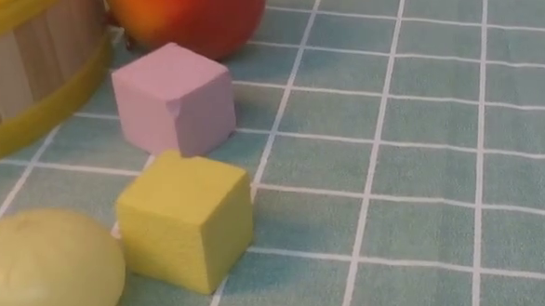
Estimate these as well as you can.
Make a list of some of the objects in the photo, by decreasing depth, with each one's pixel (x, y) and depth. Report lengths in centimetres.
pink cube: [175, 98], 34.4 cm
yellow cube: [184, 222], 29.0 cm

